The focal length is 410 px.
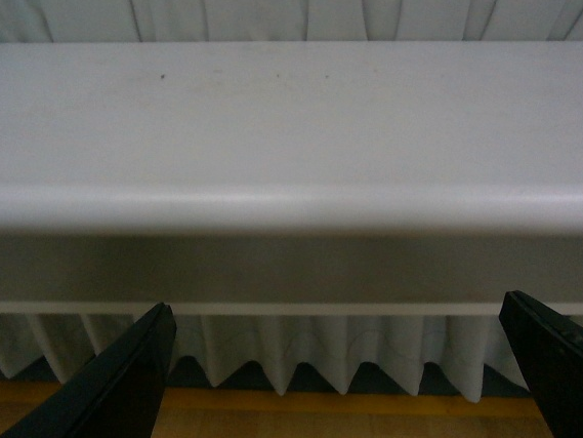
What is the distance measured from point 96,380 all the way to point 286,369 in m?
0.838

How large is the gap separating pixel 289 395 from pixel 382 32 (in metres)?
0.711

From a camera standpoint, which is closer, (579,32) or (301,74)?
(301,74)

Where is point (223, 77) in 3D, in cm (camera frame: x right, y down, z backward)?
(-7.5, -15.6, -44.7)

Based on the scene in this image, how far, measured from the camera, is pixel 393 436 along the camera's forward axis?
0.798 m

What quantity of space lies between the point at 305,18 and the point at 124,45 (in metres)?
0.256

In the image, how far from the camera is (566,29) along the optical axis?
0.529 m

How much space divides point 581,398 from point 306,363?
872 millimetres

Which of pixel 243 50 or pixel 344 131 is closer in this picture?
pixel 344 131

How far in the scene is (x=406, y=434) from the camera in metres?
0.801

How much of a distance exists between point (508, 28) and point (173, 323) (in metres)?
0.629

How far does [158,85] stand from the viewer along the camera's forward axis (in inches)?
16.99

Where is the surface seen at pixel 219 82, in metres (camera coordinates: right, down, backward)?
(-0.077, -0.147, -0.435)

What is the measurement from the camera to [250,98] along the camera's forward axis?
39.5cm

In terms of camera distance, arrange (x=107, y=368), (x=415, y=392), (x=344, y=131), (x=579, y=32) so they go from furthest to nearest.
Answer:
(x=415, y=392)
(x=579, y=32)
(x=344, y=131)
(x=107, y=368)

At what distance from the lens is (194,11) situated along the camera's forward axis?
52.0 cm

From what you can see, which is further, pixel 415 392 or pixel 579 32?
pixel 415 392

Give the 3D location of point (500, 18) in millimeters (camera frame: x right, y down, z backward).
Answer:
(283, -270, -546)

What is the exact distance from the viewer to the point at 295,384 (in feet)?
2.882

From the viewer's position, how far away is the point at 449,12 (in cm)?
51.1

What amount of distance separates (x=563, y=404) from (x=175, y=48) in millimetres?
576

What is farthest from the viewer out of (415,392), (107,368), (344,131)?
(415,392)

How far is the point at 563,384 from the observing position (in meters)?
0.079
